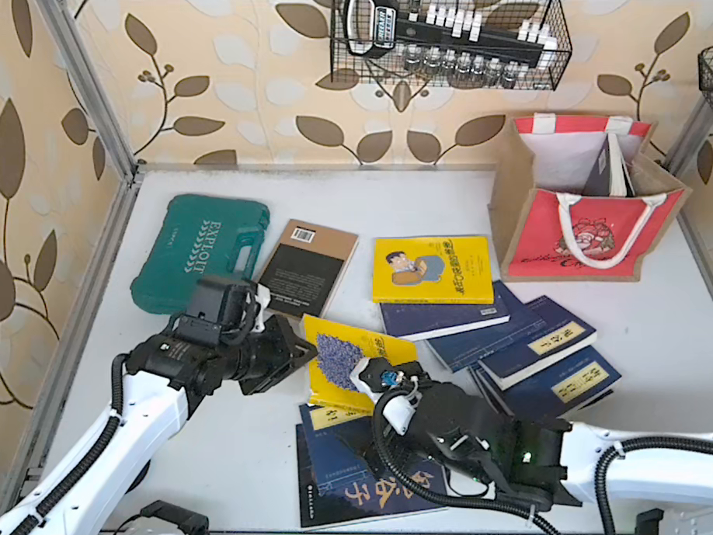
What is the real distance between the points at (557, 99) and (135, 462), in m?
0.96
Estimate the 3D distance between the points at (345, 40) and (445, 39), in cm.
16.2
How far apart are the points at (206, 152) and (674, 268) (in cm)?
95.9
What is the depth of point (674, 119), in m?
1.15
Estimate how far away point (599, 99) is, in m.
1.12
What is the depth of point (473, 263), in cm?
102.4
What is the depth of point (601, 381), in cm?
88.0
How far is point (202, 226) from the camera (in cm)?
105.7
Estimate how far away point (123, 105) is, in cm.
114.6
